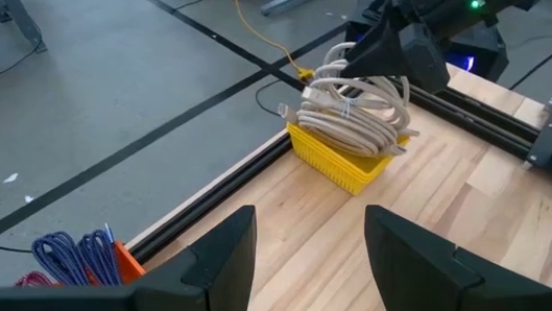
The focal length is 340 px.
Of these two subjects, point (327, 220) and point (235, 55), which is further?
point (235, 55)

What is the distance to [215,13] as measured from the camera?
109.93 inches

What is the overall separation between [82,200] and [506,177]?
1.58 meters

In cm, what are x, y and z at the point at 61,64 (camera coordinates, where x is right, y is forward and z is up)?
(-140.9, 223.8, 59.8)

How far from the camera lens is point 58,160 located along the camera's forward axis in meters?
1.67

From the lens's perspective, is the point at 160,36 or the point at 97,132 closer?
the point at 97,132

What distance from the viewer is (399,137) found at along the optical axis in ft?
1.61

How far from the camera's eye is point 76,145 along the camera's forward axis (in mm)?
1743

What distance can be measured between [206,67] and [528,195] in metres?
2.05

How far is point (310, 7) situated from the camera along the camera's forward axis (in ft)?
9.61

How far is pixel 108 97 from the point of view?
2.02 metres

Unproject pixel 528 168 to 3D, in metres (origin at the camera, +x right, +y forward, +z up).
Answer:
(0.426, 0.556, -0.022)

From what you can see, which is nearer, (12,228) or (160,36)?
(12,228)

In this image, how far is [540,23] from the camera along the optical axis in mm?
2780

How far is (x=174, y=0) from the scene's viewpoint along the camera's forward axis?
9.627 feet

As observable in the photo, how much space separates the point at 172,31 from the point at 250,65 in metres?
0.74

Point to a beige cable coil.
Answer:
(352,114)

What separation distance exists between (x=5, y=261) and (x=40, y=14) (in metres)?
2.18
